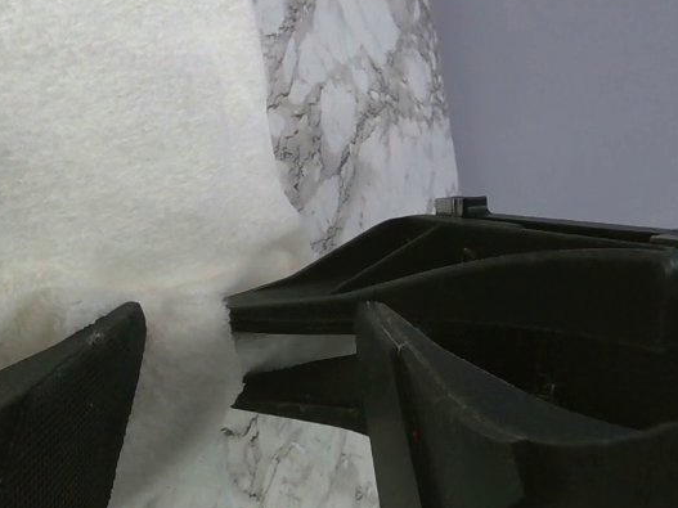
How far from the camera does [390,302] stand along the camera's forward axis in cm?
16.0

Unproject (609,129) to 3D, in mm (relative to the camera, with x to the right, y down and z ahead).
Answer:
(315, -147, 692)

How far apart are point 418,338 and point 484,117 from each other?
2.162 ft

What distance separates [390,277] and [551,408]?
101mm

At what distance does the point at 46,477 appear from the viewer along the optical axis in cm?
8.3

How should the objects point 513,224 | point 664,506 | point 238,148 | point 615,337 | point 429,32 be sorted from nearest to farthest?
point 664,506
point 615,337
point 513,224
point 238,148
point 429,32

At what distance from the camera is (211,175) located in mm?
189

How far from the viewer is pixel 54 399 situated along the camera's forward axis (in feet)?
0.281

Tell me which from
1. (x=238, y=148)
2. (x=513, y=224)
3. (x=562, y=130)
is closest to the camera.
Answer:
(x=513, y=224)

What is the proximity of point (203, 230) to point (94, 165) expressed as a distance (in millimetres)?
48

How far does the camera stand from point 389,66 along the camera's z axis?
0.474 metres

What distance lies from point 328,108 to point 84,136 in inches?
8.43

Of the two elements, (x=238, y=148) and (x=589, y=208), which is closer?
(x=238, y=148)

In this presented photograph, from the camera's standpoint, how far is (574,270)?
0.139m

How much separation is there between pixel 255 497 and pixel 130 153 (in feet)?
0.498

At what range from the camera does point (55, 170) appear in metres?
0.132

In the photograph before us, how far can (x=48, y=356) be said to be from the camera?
0.097 metres

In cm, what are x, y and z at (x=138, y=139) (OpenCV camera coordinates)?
(-5.9, -3.4, 15.8)

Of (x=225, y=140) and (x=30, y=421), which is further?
(x=225, y=140)

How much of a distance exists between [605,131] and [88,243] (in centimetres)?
68.4

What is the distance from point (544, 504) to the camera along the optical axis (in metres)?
0.056

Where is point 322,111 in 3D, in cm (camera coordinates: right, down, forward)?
(-1.1, -8.4, 32.8)

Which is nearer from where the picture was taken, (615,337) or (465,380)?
(465,380)
